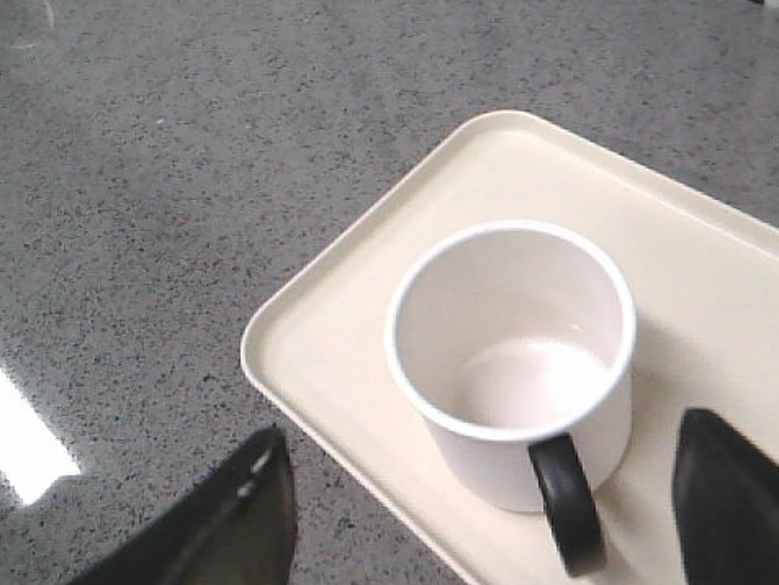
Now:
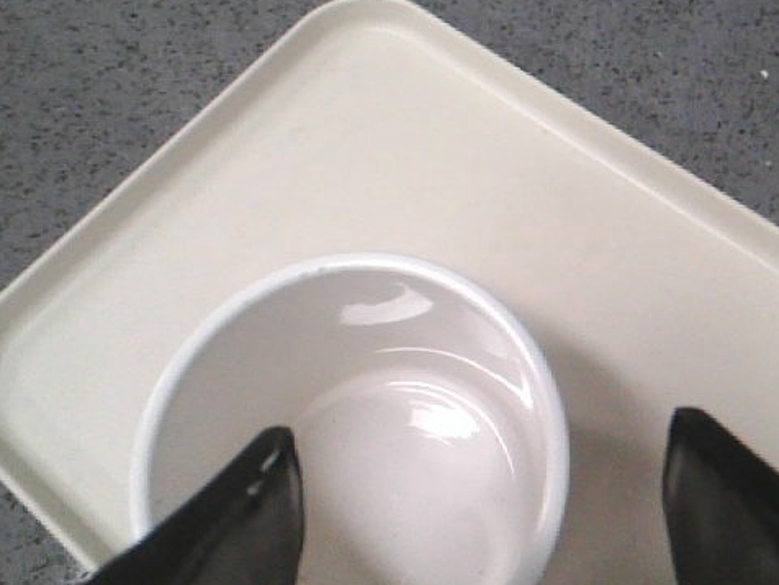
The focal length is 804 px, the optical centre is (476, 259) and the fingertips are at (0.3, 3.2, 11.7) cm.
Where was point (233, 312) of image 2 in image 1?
[426, 267]
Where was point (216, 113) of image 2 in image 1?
[406, 186]
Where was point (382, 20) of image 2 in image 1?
[511, 127]
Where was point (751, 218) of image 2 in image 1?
[777, 235]
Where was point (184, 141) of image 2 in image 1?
[386, 202]
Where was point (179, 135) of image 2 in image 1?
[383, 199]
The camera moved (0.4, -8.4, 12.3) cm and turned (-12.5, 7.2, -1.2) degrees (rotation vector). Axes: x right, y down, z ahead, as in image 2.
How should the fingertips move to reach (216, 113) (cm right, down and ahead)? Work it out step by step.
In image 1: (406, 186)
Lens distortion: small
With the camera's turn undone = (406, 186) rotated by (12.5, -7.2, 1.2) degrees = (300, -4)
Disparity in y = -4 - 113 = -117 px
Pixels from centre = -4 - 259 = -263 px
Depth = (focal length * move down - pixels from centre * move ahead) / disparity = (804 * (-8.4) - (-263) * 12.3) / (-117) = (-6753.6 - (-3234.9)) / (-117) = -3518.7 / (-117) = 30.1 cm
Right of the camera = (x - centre x) * depth / focal length = (216 - 476) * 30.1 / 804 = -9.7 cm
Down from the camera = (y - centre y) * depth / focal length = (113 - 259) * 30.1 / 804 = -5.5 cm
Offset = (right, down, depth) - fingertips = (-9.7, -5.5, 30.1) - (0.3, 3.2, 11.7) = (-10.0, -8.7, 18.4) cm
Would closing now pinch that exact spot? no
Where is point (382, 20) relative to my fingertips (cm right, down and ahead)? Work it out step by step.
In image 1: (511, 127)
Lens distortion: small
With the camera's turn undone = (511, 127) rotated by (12.5, -7.2, 1.2) degrees = (413, -64)
Disparity in y = -64 - 20 = -84 px
Pixels from centre = -64 - 259 = -323 px
Depth = (focal length * move down - pixels from centre * move ahead) / disparity = (804 * (-8.4) - (-323) * 12.3) / (-84) = (-6753.6 - (-3972.9)) / (-84) = -2780.7 / (-84) = 33.1 cm
Right of the camera = (x - centre x) * depth / focal length = (382 - 476) * 33.1 / 804 = -3.9 cm
Down from the camera = (y - centre y) * depth / focal length = (20 - 259) * 33.1 / 804 = -9.8 cm
Offset = (right, down, depth) - fingertips = (-3.9, -9.8, 33.1) - (0.3, 3.2, 11.7) = (-4.2, -13.0, 21.4) cm
Would closing now pinch that exact spot? no
